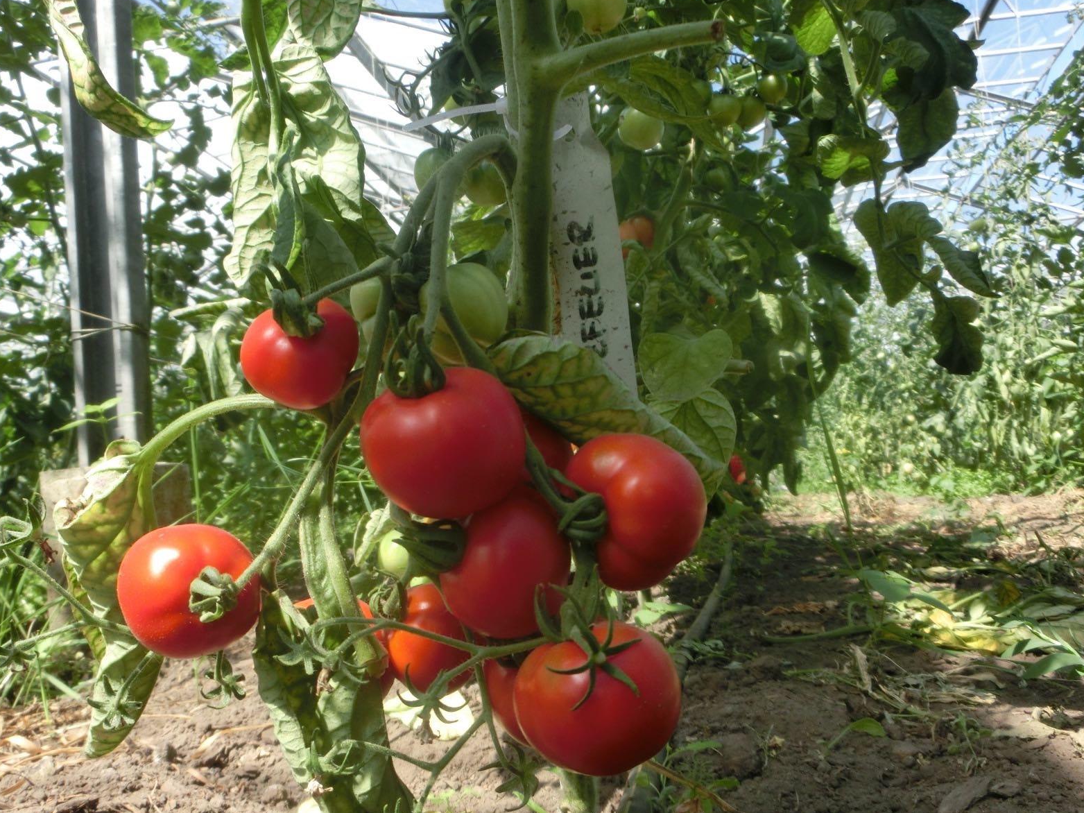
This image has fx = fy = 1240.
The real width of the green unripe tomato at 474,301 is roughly 35mm.
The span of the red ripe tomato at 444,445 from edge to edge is 56mm.
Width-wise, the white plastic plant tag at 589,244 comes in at 32mm.
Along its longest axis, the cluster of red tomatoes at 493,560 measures 196mm.
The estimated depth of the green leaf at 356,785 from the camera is 546mm.
